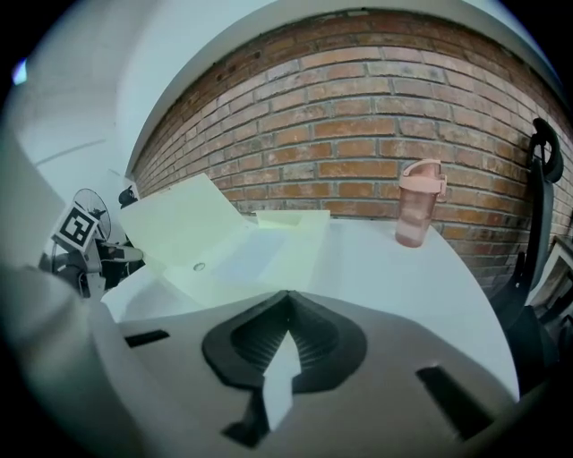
**Question:** Depth reading at point column 378, row 117? (in millimetres) Leave out the unit.
**Answer:** 259

**Question:** Which one is closer up, point column 398, row 172 or point column 175, row 181?
**Answer:** point column 398, row 172

**Question:** Relative to the camera, is point column 325, row 194 farther off than point column 350, row 157?
**Answer:** yes

**Question:** Distance of point column 399, row 174 from the lens? (in millimetres) Leave out the unit.
**Answer:** 297

**Question:** What's the distance to point column 285, row 321 from the camera position? (in millimetres) Leave out the unit.
**Answer:** 96

